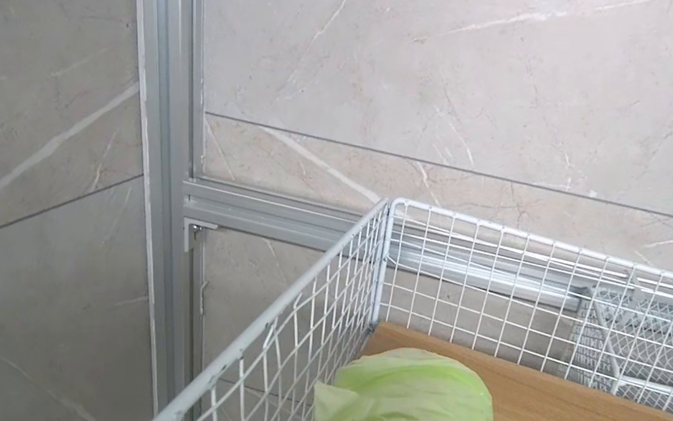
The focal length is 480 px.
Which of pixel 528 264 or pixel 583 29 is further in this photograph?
pixel 528 264

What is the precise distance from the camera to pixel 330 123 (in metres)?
0.398

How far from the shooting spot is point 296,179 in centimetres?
41.7

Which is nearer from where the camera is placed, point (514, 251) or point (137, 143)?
point (514, 251)

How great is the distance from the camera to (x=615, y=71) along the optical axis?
1.097 ft

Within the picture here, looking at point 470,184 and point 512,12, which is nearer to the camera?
point 512,12

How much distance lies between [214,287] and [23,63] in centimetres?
24.5

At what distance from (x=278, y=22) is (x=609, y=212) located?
0.940ft

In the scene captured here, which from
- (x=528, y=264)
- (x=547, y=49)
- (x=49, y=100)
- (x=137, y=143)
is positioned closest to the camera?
(x=49, y=100)

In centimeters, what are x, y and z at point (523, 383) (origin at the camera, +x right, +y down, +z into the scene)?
(9.7, 8.4, 23.2)

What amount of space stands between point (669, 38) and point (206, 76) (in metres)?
0.342

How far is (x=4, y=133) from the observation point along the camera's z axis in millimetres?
295

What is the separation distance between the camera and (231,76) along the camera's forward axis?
16.21 inches

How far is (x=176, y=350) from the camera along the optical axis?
19.11 inches

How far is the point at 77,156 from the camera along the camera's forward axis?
34.8 centimetres

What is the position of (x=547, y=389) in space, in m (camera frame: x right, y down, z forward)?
(0.109, 0.086, 0.229)

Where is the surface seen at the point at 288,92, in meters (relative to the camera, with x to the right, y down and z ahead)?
(-0.034, -0.084, 0.401)

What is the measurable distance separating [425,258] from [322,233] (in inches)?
3.50

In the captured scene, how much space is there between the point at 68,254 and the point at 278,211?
0.497 feet

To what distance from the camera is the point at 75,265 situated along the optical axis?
1.184 ft

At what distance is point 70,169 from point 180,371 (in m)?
0.228

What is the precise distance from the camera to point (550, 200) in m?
0.364

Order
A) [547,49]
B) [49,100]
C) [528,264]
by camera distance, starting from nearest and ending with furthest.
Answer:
[49,100] → [547,49] → [528,264]
